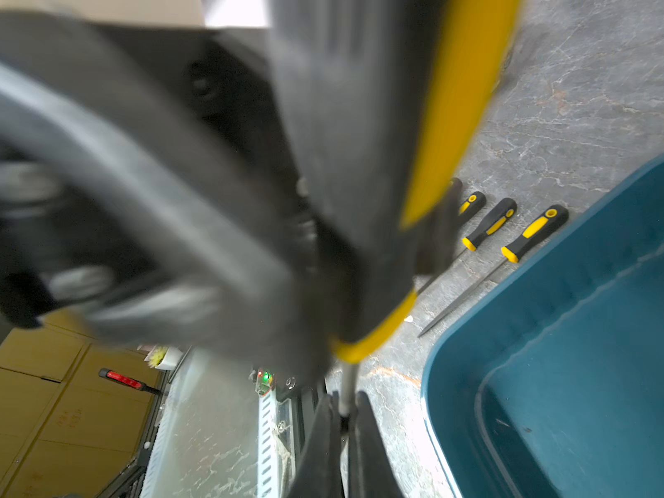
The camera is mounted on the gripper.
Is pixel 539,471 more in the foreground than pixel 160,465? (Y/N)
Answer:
Y.
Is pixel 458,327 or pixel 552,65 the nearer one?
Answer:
Pixel 458,327.
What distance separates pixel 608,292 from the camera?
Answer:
18.8 centimetres.
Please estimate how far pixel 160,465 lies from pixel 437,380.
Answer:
62.6 centimetres.
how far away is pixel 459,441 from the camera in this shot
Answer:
18.1 centimetres.
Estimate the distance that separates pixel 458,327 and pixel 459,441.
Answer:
6.8 centimetres.
